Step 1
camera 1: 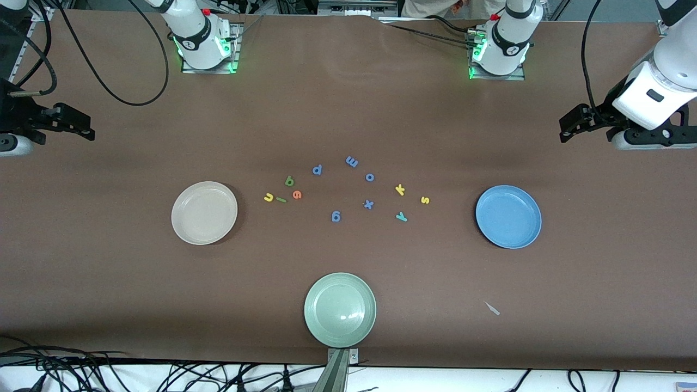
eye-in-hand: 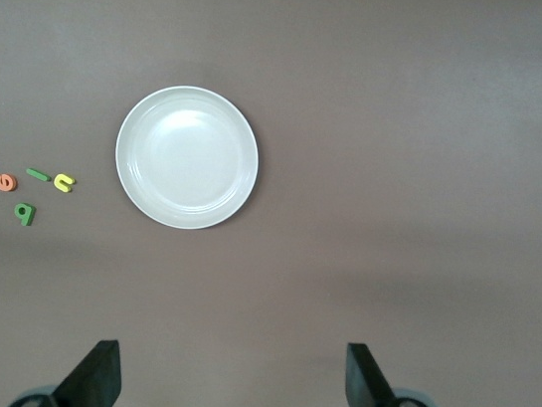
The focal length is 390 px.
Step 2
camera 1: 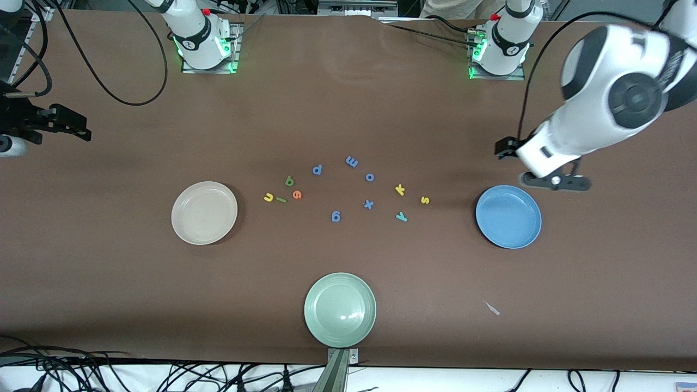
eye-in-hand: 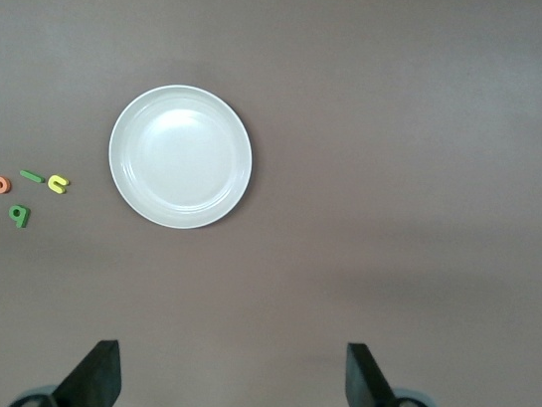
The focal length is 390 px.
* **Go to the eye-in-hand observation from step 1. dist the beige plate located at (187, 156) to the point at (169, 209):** 8.2 cm.
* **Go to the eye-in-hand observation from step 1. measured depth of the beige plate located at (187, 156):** 55.4 cm.
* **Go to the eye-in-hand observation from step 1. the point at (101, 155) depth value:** 55.8 cm.
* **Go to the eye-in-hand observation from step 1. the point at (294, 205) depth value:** 57.5 cm.
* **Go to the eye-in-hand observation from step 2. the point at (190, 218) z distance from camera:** 56.4 cm.
